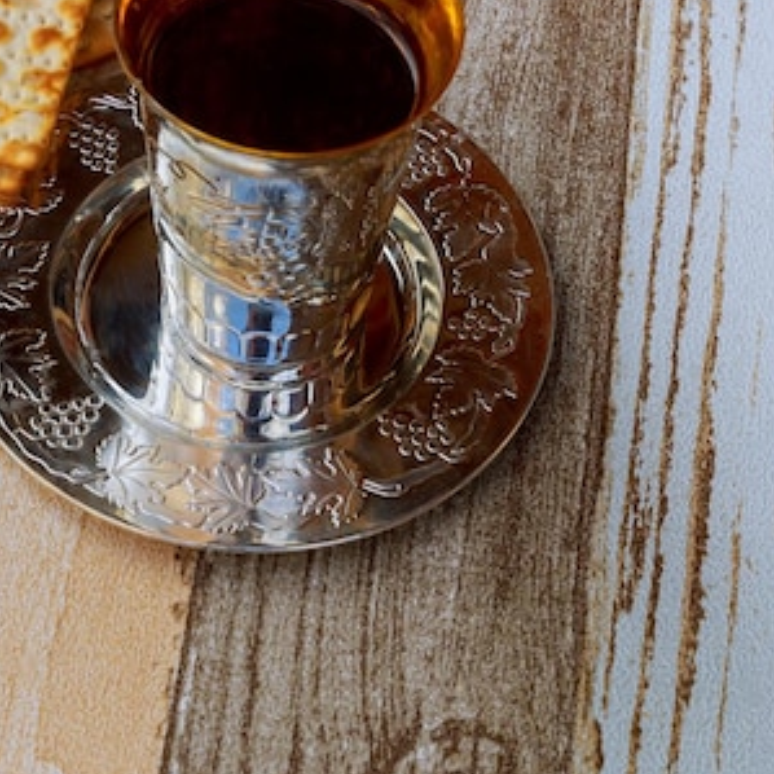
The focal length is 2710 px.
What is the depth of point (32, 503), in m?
0.584
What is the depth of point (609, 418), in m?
0.595
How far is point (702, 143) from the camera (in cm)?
64.2
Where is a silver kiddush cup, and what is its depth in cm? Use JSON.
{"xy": [280, 154], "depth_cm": 51.8}
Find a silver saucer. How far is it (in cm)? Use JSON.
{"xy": [102, 342], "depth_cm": 60.3}
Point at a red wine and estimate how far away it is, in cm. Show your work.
Pixel: (280, 68)
Edge pixels: (148, 53), (415, 84)
Span in the image = sqrt((415 - 148)**2 + (84 - 53)**2) = 269 px
Physical span ~ 5.5 cm
Distance from the camera = focal length * physical span / span in the image = 2710 * 5.5 / 269 = 55.4 cm
